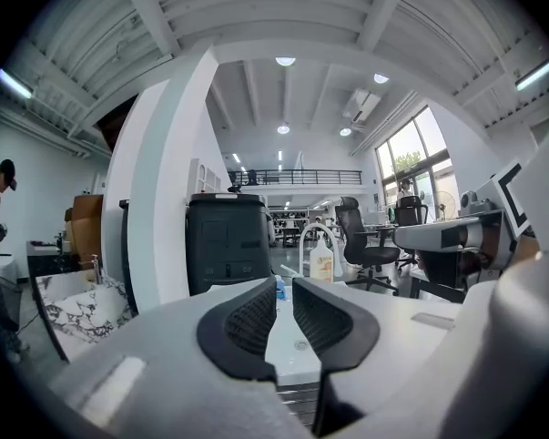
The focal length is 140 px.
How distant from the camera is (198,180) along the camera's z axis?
76.95 inches

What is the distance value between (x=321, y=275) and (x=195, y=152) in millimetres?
2565

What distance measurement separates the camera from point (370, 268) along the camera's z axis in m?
1.341

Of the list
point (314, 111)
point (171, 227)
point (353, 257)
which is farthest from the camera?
point (314, 111)

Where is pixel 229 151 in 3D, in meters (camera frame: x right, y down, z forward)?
(-2.090, -3.108, 5.769)

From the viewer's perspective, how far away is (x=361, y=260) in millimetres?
1268

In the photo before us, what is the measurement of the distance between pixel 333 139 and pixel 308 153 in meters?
1.427

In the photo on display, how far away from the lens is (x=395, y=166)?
13.100ft

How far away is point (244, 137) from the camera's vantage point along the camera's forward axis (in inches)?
215.67

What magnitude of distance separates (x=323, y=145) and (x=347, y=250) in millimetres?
5811

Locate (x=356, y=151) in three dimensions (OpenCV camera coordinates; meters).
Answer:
(3.841, -3.167, 5.376)

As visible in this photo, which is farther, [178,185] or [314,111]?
[314,111]

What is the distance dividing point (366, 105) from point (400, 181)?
313.1cm

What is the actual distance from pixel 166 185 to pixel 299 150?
6260mm

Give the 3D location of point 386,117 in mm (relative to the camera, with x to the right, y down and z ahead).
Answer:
(3831, -3487, 3116)

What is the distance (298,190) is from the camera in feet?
19.736

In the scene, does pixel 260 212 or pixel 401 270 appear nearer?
pixel 260 212

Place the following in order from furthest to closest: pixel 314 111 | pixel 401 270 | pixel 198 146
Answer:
pixel 314 111, pixel 198 146, pixel 401 270

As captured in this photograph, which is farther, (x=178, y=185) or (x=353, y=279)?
(x=353, y=279)

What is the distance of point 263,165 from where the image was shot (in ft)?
20.339

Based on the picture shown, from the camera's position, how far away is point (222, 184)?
3214 mm

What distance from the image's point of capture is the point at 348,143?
5470 millimetres

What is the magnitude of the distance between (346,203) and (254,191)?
4.851 metres
